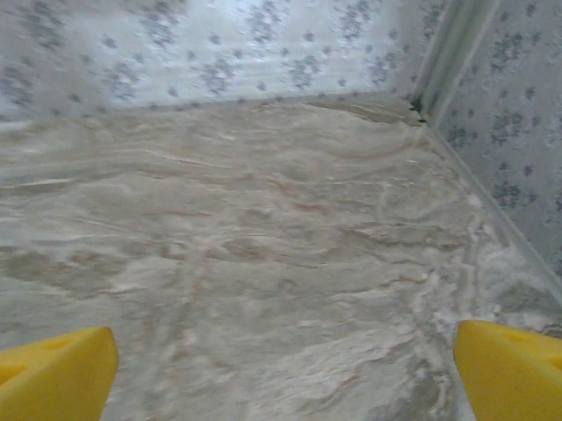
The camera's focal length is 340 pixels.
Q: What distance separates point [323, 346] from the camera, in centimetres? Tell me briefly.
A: Point [323, 346] lies at roughly 26 centimetres from the camera.
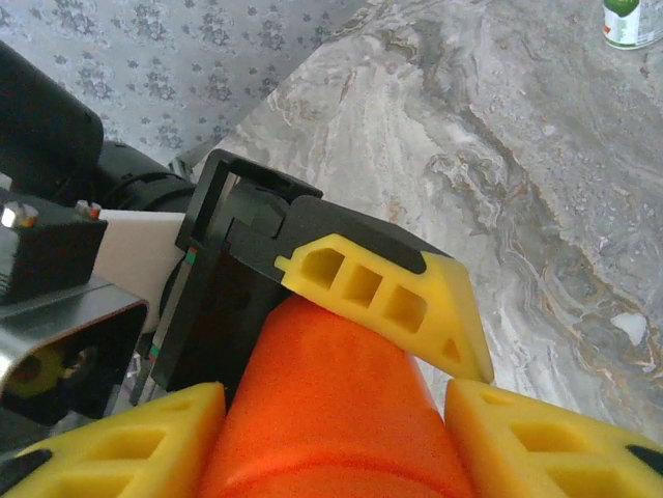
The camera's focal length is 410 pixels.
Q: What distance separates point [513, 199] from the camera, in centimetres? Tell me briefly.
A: Point [513, 199] lies at roughly 35 centimetres from the camera.
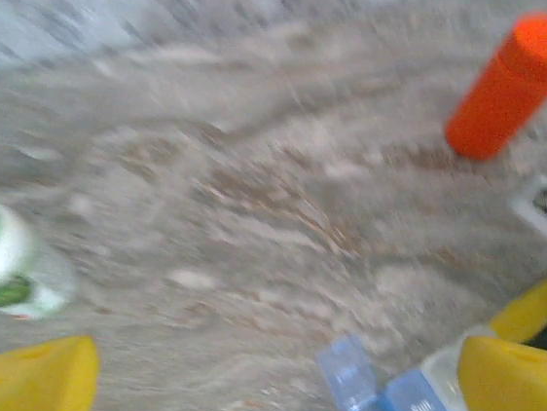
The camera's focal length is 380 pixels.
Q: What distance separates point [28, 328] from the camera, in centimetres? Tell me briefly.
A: Point [28, 328] lies at roughly 25 centimetres from the camera.
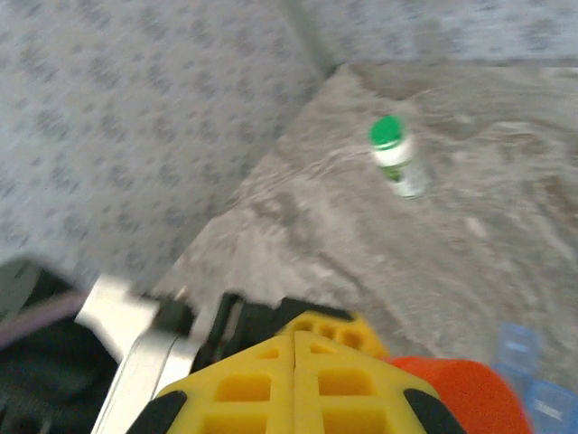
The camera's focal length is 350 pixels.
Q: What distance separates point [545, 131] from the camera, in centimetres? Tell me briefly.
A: Point [545, 131] lies at roughly 41 centimetres from the camera.
